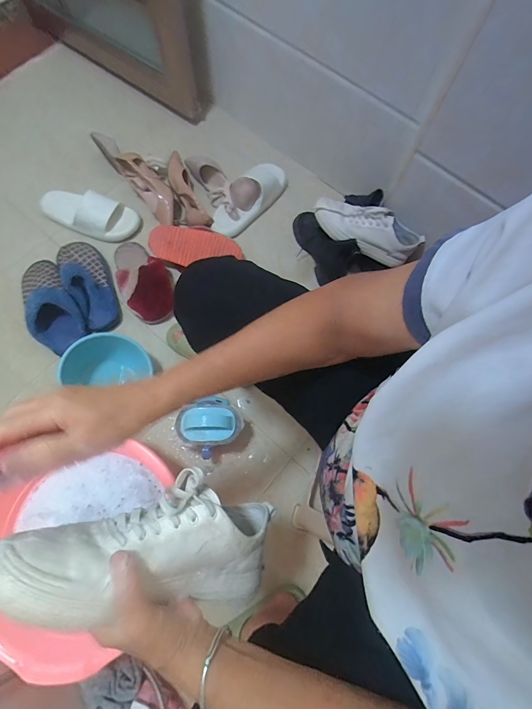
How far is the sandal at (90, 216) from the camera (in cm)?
91.4
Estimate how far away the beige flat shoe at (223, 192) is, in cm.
95.4
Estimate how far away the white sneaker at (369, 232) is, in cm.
82.5
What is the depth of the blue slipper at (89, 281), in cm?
86.8
